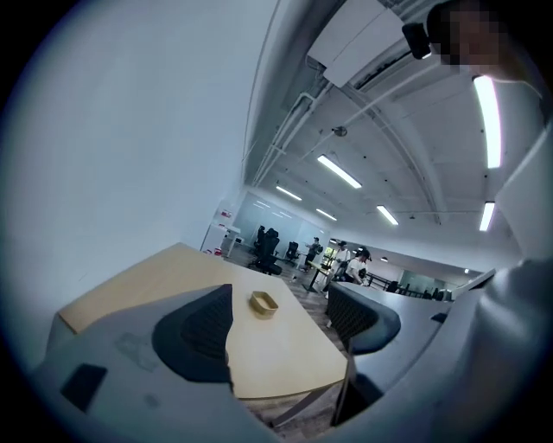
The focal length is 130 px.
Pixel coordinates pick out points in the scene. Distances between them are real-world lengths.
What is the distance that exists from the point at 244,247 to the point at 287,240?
1.677 m

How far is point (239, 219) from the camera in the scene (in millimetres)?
4822

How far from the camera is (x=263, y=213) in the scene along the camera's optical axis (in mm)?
4893

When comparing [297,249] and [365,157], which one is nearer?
[365,157]

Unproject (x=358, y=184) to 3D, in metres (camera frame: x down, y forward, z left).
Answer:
(-0.778, 2.442, -1.732)

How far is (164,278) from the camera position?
461 millimetres

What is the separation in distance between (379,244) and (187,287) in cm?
563.0

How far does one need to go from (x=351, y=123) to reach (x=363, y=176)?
1794 millimetres

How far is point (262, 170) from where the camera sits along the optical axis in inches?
142.56

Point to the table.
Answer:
(276, 346)

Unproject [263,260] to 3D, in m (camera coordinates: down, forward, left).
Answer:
(0.784, 2.582, 0.249)

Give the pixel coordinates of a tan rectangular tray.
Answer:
(263, 303)

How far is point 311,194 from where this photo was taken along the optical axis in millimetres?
5011

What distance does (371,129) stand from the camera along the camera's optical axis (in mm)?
1743

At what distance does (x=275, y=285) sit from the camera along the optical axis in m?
1.007

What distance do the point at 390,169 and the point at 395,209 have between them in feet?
7.140

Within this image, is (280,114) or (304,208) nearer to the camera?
(280,114)

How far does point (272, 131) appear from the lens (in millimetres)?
2861

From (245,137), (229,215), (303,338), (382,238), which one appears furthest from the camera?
(382,238)
